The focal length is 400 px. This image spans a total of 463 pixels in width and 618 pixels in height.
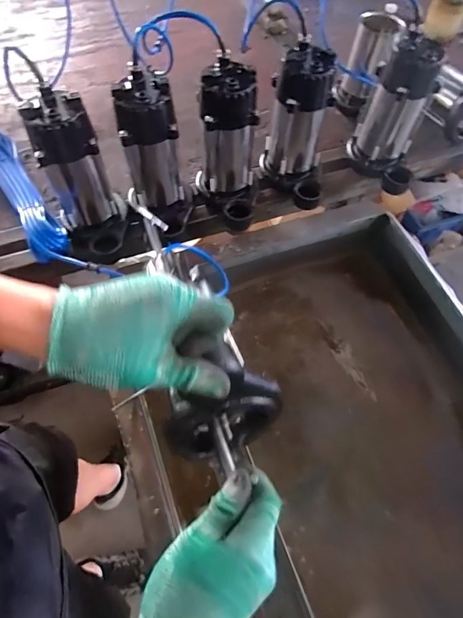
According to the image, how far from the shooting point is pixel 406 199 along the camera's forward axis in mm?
1480

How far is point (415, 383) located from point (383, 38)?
689 millimetres

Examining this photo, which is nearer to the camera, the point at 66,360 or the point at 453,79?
the point at 66,360

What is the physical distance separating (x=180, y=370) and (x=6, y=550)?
228 mm

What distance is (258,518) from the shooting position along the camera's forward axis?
301 mm

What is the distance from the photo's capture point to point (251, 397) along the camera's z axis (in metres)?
0.361

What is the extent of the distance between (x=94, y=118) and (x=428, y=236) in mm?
1290

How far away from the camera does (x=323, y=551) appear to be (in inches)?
23.95

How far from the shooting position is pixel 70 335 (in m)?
0.252

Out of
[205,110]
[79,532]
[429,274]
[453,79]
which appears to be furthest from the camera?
[79,532]

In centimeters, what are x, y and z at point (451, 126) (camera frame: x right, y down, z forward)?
(46.1, -38.3, 83.1)

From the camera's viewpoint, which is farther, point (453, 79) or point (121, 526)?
point (121, 526)

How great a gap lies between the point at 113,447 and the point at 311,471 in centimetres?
73.9

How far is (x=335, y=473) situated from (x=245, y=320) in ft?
1.068

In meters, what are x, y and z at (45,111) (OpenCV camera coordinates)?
(-0.253, -0.267, 0.537)

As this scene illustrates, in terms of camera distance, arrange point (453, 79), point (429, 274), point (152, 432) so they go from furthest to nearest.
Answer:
point (453, 79)
point (429, 274)
point (152, 432)

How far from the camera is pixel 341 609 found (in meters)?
0.551

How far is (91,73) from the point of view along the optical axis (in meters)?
0.974

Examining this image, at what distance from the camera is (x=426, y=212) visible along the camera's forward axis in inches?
64.54

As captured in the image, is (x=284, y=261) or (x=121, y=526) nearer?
(x=284, y=261)

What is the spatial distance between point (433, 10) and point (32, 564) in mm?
1414

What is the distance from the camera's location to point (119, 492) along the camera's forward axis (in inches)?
47.33

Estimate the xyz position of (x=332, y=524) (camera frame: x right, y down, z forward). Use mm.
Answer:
(169, 358, 658)
